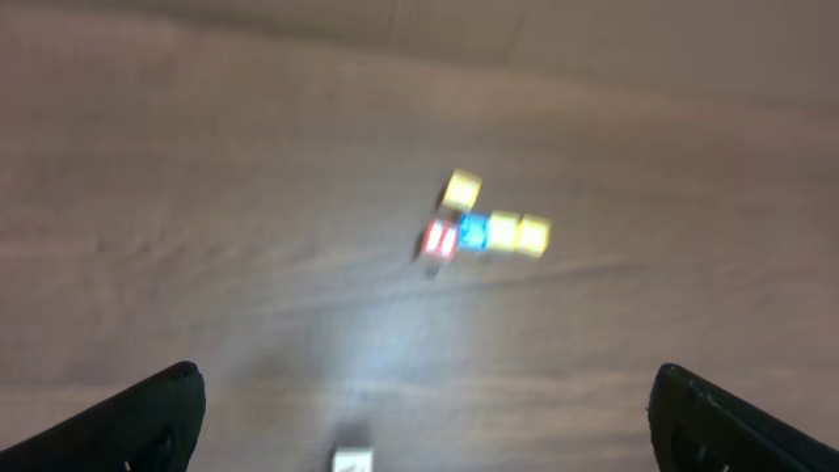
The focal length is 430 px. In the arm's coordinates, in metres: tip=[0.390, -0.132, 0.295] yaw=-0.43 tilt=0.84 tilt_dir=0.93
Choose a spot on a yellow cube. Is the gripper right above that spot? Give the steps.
Yellow cube: at (534, 227)
Going straight down, the gripper lands at: (341, 394)
Offset right in the image ≈ 0.178 m
Offset up in the image ≈ 0.161 m
Image right, in the arm's axes = (cos(yaw), sin(yaw)) = (cos(-0.43), sin(-0.43)) = (0.909, -0.417)
Image up, in the arm's axes = (-sin(yaw), cos(yaw)) = (0.417, 0.909)
Move = offset right × image right + offset up × image up = 0.178 × (0.909, -0.417) + 0.161 × (0.417, 0.909) = (0.229, 0.072) m
New position = tip + move = (0.390, -0.132) + (0.229, 0.072) = (0.619, -0.060) m
Distance to move = √(0.229² + 0.072²) = 0.240 m
Lined up (within 0.02 m)? 0.240 ≥ 0.02, so no
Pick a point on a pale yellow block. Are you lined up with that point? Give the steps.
Pale yellow block: at (502, 235)
Going straight down, the gripper lands at: (341, 394)
Offset right in the image ≈ 0.144 m
Offset up in the image ≈ 0.149 m
Image right, in the arm's axes = (cos(yaw), sin(yaw)) = (cos(-0.43), sin(-0.43)) = (0.909, -0.417)
Image up, in the arm's axes = (-sin(yaw), cos(yaw)) = (0.417, 0.909)
Move = offset right × image right + offset up × image up = 0.144 × (0.909, -0.417) + 0.149 × (0.417, 0.909) = (0.193, 0.075) m
New position = tip + move = (0.390, -0.132) + (0.193, 0.075) = (0.583, -0.057) m
Distance to move = √(0.193² + 0.075²) = 0.207 m
Lined up (within 0.02 m)? 0.207 ≥ 0.02, so no
